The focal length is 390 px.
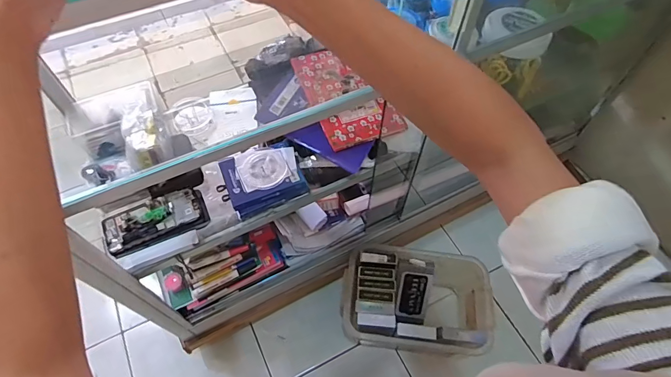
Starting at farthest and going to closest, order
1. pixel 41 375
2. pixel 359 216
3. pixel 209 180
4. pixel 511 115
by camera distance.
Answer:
pixel 359 216 > pixel 209 180 > pixel 511 115 > pixel 41 375

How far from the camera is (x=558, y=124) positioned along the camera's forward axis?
1.16 meters

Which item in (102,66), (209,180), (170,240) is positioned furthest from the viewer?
(102,66)

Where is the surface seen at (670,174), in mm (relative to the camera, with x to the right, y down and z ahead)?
(918, -39, 1068)

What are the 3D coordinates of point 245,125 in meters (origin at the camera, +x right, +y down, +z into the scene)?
(-0.179, -0.126, 0.778)

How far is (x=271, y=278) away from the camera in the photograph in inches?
35.83

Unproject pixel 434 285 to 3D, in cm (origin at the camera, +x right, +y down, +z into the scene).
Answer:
(24.7, 24.3, 97.3)

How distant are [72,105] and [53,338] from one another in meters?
0.62

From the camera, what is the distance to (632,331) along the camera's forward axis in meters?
0.21

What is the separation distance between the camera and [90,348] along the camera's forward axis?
0.94 meters

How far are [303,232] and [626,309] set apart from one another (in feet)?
2.40

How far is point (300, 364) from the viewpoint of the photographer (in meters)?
0.95

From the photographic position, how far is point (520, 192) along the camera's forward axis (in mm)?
276

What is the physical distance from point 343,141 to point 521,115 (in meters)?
0.42

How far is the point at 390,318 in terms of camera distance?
84.3 cm

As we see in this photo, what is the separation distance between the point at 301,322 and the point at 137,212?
1.695 feet

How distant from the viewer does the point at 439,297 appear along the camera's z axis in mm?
967

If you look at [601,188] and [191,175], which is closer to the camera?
[601,188]

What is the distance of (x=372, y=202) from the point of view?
871 mm

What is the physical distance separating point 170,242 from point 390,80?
1.686 ft

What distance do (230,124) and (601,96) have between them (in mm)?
933

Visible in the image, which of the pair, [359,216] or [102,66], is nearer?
[359,216]

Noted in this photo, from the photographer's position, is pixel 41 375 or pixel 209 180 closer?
pixel 41 375
